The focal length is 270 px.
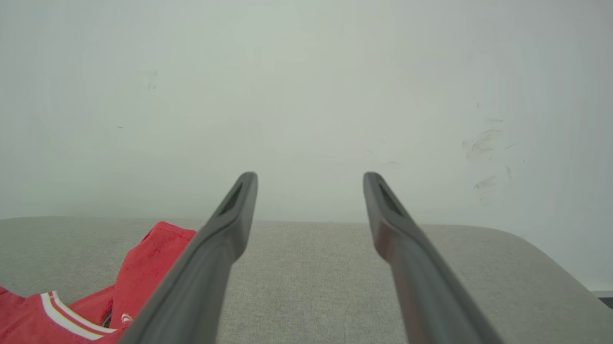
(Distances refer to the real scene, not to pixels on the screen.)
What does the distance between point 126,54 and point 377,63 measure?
55.2cm

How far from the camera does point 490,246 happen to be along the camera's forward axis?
16.08 inches

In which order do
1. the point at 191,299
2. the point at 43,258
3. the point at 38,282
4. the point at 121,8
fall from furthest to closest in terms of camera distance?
the point at 121,8, the point at 43,258, the point at 38,282, the point at 191,299

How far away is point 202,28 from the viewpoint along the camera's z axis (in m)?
0.547

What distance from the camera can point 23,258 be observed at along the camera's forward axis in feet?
1.283

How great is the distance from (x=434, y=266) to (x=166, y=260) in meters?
0.343

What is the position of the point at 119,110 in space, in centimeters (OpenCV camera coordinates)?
(-44.4, -14.6, 62.0)

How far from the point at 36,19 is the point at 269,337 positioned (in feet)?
2.778

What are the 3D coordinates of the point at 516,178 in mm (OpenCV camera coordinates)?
(467, 14, 576)

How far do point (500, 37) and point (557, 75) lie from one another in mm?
144

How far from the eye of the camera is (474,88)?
20.87 inches

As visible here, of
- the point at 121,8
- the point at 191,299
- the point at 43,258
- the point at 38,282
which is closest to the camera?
the point at 191,299

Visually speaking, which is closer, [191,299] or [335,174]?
[191,299]

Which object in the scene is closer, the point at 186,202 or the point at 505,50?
the point at 505,50

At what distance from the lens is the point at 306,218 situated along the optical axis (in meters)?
0.658

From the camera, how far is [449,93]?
0.538 m

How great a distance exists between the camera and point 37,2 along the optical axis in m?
0.563

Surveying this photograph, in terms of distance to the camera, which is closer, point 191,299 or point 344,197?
point 191,299

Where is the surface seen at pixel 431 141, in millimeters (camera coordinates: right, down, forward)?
(271, -66, 572)

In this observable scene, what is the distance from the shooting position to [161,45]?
56.5cm

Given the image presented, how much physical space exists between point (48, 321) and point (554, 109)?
0.863 metres

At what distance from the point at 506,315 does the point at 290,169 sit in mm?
456

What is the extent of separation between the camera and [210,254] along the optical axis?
7.4 cm
